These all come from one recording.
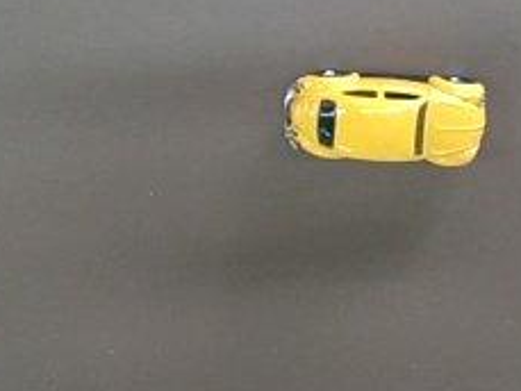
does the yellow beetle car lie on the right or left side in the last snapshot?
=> right
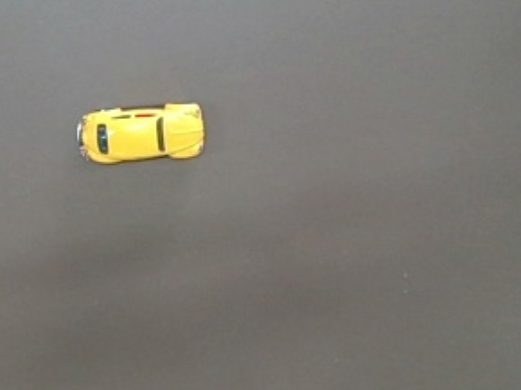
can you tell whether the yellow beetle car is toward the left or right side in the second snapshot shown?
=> left
